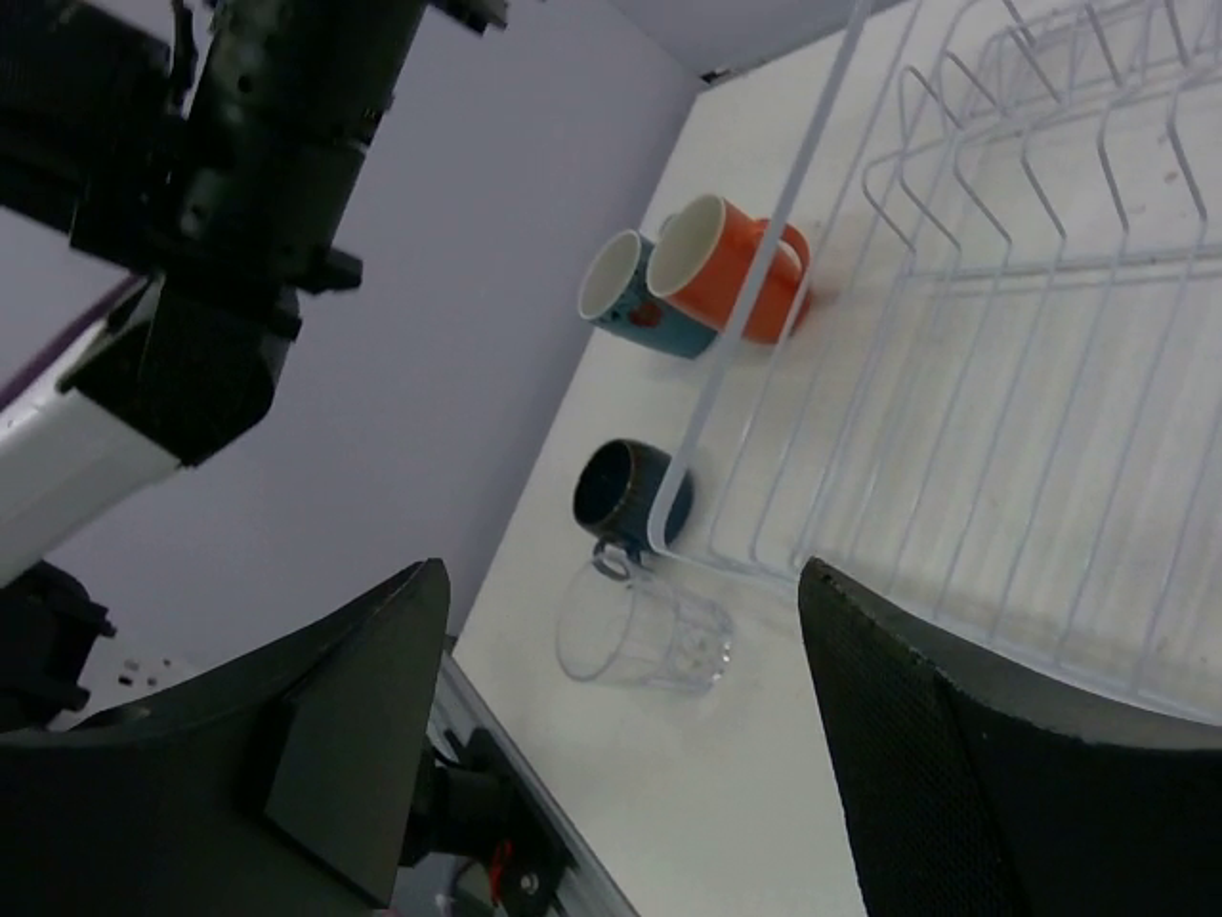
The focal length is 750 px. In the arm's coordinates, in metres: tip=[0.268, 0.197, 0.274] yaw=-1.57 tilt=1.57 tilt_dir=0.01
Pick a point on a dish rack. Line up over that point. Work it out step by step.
Dish rack: at (986, 430)
Going straight down, the gripper lands at: (1181, 795)
Gap right in the image: about -0.014 m
Gap up in the image: about 0.187 m
Image right, in the arm's axes = (cos(yaw), sin(yaw)) = (cos(-1.57), sin(-1.57)) = (0.001, -1.000)
Image up, in the arm's axes = (-sin(yaw), cos(yaw)) = (1.000, 0.001)
Move = gap right * image right + gap up * image up = -0.014 * (0.001, -1.000) + 0.187 * (1.000, 0.001) = (0.187, 0.014) m
Target = tip + move = (0.268, 0.197) + (0.187, 0.014) = (0.455, 0.211) m
Distance to move = sqrt(0.187^2 + 0.014^2) = 0.188 m
Lined up to begin with (within 0.02 m)? 0.188 >= 0.02, so no
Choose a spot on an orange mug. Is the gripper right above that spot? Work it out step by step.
Orange mug: at (711, 239)
Going straight down, the gripper lands at: (1181, 795)
Gap right in the image: about -0.109 m
Gap up in the image: about 0.391 m
Image right, in the arm's axes = (cos(yaw), sin(yaw)) = (cos(-1.57), sin(-1.57)) = (0.001, -1.000)
Image up, in the arm's axes = (-sin(yaw), cos(yaw)) = (1.000, 0.001)
Move = gap right * image right + gap up * image up = -0.109 * (0.001, -1.000) + 0.391 * (1.000, 0.001) = (0.391, 0.109) m
Target = tip + move = (0.268, 0.197) + (0.391, 0.109) = (0.659, 0.306) m
Distance to move = sqrt(0.391^2 + 0.109^2) = 0.406 m
Lined up (within 0.02 m)? 0.406 >= 0.02, so no
